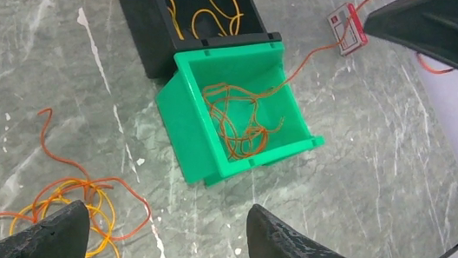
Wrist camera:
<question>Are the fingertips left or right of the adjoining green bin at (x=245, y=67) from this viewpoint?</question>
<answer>left</answer>
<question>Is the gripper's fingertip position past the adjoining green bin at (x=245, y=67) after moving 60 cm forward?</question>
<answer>yes</answer>
